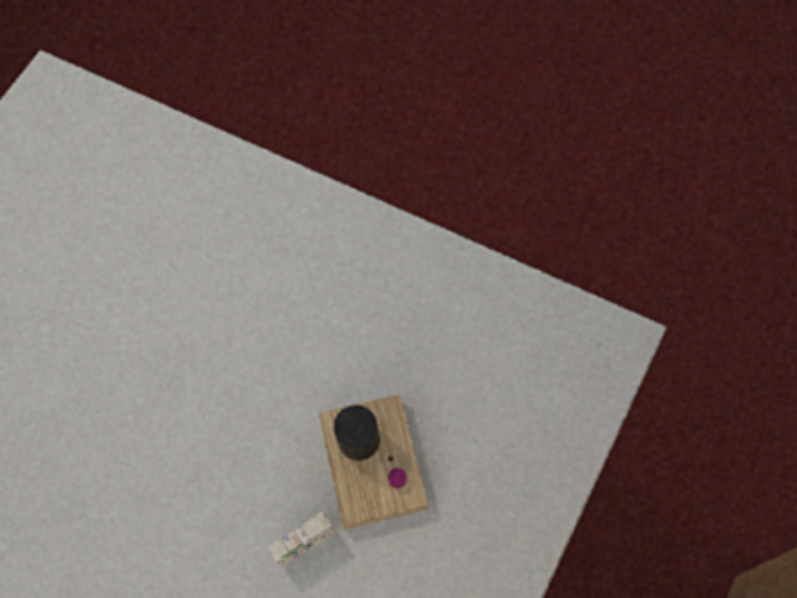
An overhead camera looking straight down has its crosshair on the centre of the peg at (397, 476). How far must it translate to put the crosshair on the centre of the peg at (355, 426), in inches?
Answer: 2.1 inches
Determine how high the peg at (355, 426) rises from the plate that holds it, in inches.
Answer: 1.8 inches
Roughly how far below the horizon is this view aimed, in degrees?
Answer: 65°
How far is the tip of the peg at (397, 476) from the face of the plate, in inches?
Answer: 0.4 inches
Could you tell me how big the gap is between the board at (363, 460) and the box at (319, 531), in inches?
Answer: 0.4 inches
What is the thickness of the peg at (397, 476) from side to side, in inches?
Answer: 0.7 inches
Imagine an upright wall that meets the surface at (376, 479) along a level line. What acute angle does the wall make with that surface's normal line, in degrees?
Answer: 0°
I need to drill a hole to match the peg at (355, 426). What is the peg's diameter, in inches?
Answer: 1.6 inches
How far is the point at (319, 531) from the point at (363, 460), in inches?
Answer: 3.1 inches
